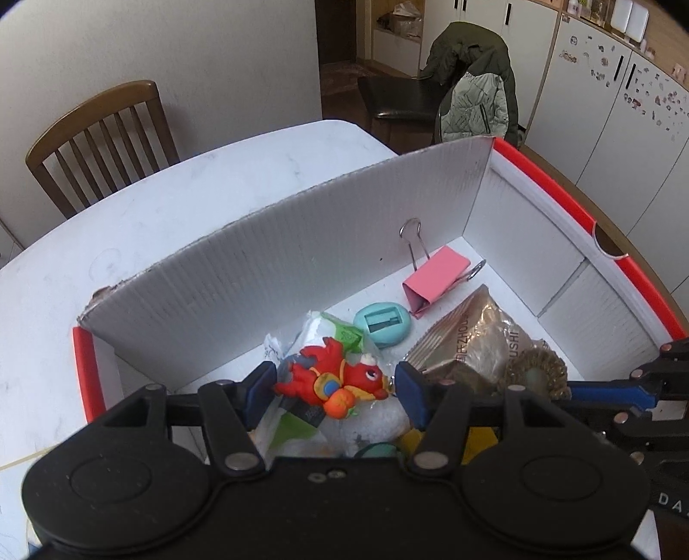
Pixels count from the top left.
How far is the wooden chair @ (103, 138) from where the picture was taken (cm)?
67.0
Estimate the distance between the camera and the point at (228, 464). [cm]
5.7
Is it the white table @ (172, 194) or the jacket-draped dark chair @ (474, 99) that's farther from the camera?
jacket-draped dark chair
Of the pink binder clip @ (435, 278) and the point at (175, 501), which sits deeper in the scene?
pink binder clip @ (435, 278)
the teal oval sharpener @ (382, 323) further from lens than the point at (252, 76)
no
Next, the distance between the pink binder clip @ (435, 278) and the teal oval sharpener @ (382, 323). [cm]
4.8
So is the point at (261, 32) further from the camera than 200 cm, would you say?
no
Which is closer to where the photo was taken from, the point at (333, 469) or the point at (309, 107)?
point at (333, 469)
